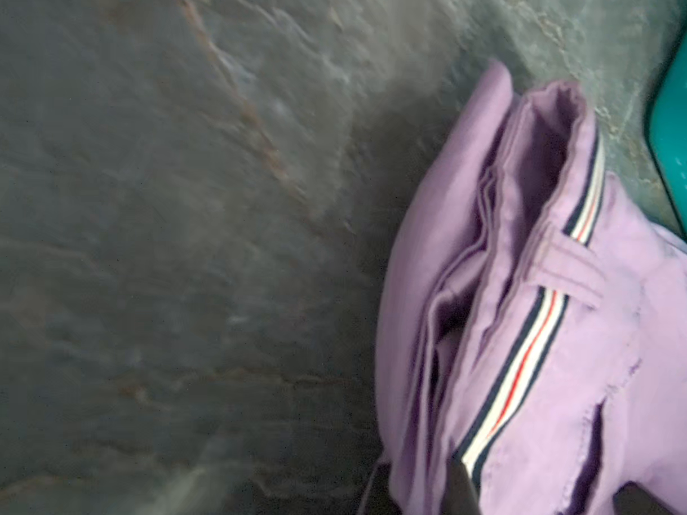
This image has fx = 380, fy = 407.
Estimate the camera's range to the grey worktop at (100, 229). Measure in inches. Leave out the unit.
3.0

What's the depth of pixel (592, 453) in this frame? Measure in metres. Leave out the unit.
0.151

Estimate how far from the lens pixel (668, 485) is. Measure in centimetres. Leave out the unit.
17.9

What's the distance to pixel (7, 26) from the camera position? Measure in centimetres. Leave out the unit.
6.5

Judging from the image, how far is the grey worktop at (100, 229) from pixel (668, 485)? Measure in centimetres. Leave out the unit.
27.4

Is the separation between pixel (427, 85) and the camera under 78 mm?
No

